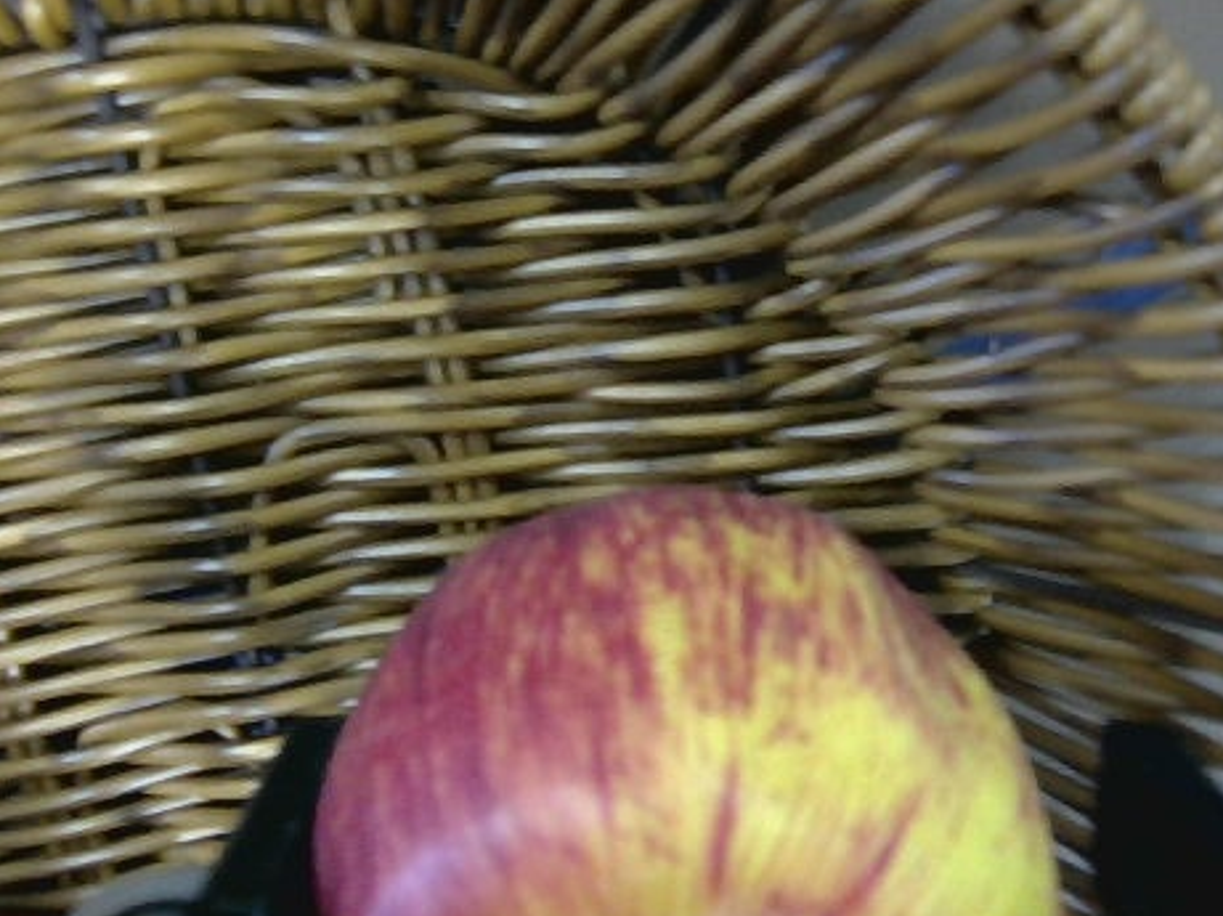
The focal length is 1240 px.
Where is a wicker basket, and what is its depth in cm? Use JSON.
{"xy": [537, 115], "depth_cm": 17.2}
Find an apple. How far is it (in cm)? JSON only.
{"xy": [683, 752], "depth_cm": 10.4}
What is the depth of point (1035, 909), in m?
0.112
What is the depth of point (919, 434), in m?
0.174
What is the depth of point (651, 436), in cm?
17.6
